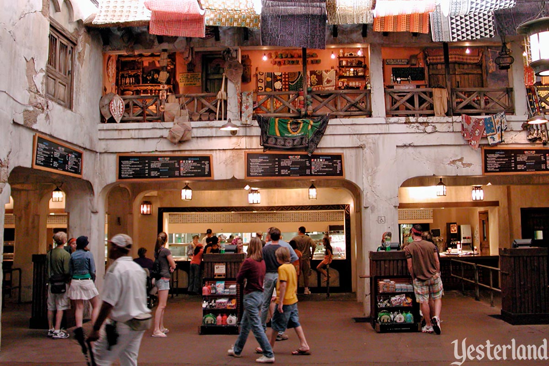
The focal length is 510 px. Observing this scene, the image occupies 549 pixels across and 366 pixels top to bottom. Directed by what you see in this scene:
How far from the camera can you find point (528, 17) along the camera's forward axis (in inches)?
418

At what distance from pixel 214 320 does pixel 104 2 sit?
22.8 ft

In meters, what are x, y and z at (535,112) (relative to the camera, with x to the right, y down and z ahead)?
(5.65, -1.52, 11.08)

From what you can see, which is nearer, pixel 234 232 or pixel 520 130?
pixel 520 130

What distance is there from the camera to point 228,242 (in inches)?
601

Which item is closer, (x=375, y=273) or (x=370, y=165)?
(x=375, y=273)

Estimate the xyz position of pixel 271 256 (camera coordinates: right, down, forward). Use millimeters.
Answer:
(-46, 1145, 7938)

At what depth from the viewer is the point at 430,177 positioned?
11984 mm

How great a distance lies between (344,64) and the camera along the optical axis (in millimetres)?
14586

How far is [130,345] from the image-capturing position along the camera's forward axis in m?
5.03

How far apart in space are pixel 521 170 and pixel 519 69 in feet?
7.47

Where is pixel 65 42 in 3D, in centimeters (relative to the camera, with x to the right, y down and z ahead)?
(-421, -281, 1026)

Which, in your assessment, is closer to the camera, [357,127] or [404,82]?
[357,127]

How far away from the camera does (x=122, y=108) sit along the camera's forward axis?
11562 millimetres

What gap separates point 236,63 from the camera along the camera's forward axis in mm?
11312

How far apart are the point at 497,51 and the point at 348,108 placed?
3.98 meters

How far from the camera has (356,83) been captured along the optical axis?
14.6m

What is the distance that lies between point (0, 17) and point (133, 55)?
6392 mm

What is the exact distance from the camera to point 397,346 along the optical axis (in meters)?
8.00

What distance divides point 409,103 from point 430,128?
3.93ft

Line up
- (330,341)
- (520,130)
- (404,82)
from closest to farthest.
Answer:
(330,341) → (520,130) → (404,82)

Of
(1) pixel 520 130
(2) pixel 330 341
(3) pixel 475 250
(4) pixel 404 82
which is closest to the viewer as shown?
(2) pixel 330 341

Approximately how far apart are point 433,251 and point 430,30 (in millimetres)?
4865
